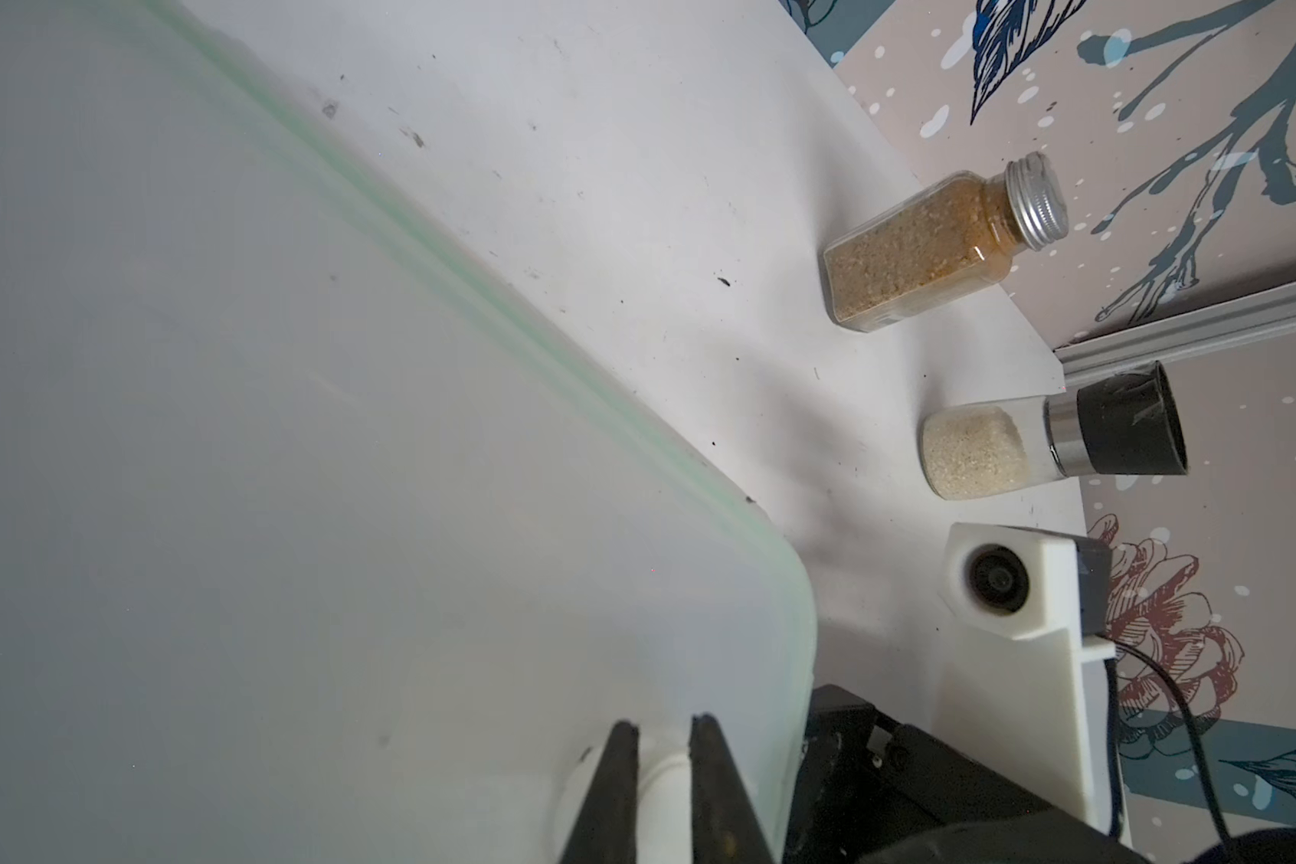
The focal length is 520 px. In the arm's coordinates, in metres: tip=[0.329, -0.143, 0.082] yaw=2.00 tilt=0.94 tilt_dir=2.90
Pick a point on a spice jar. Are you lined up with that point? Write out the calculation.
Spice jar: pixel (939, 247)
Spot straight below the gripper: (485, 677)
Error right in the image: about 0.204 m
Error up in the image: about 0.183 m
Image right, in the arm's axes = (cos(yaw), sin(yaw)) = (cos(2.00), sin(2.00)) = (-0.416, 0.909)
Image up, in the arm's axes = (-sin(yaw), cos(yaw)) = (-0.909, -0.416)
Move = error right * image right + error up * image up = 0.204 * (-0.416, 0.909) + 0.183 * (-0.909, -0.416) = (-0.251, 0.109) m
Goal = tip + move = (0.329, -0.143) + (-0.251, 0.109) = (0.078, -0.034) m
Length of the move = sqrt((-0.251)^2 + 0.109^2) = 0.274 m
Lined up (within 0.02 m)? 0.274 >= 0.02, so no
